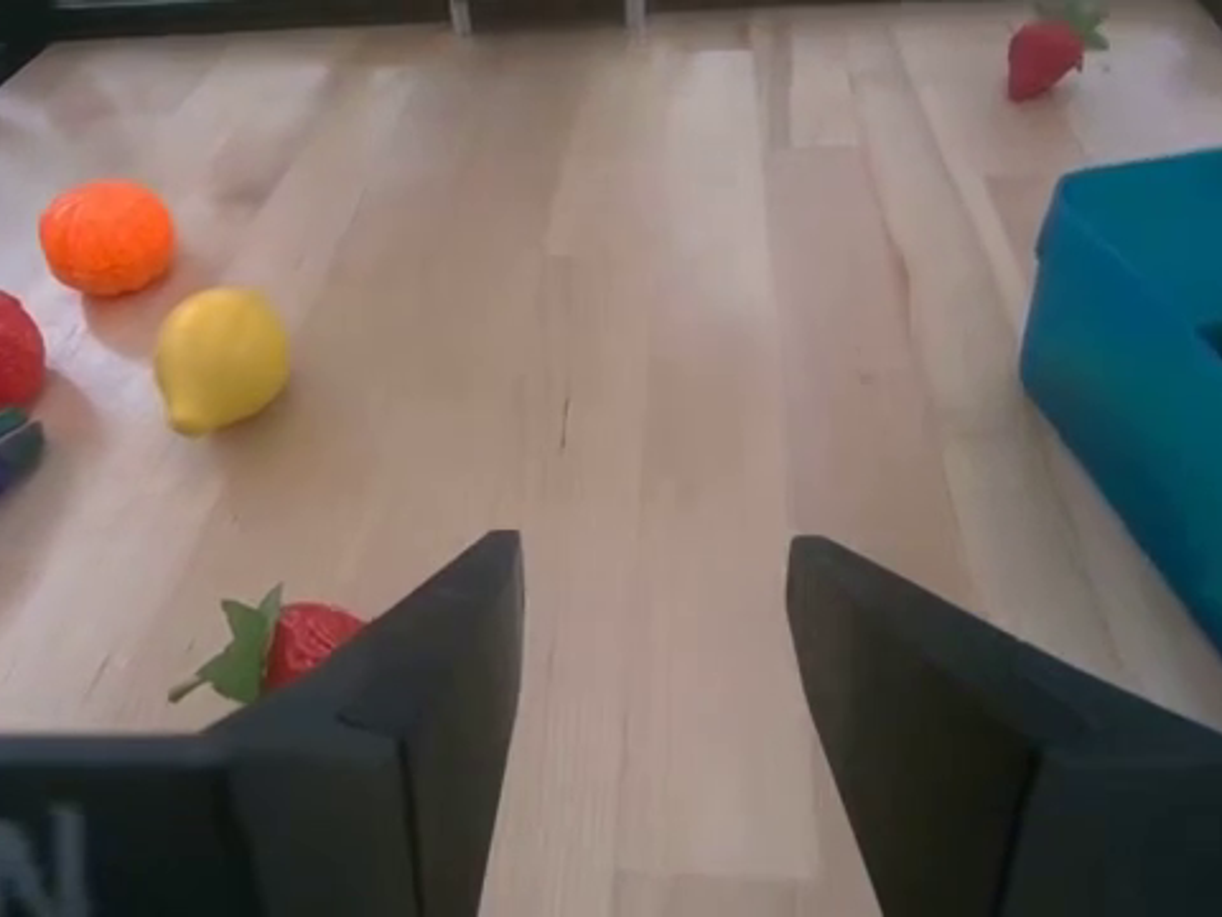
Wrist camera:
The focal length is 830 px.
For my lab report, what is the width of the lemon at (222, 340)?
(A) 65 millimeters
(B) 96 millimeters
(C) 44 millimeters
(C)
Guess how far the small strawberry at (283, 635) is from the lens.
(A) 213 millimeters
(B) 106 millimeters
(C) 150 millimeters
(A)
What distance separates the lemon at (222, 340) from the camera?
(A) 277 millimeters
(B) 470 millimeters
(A)
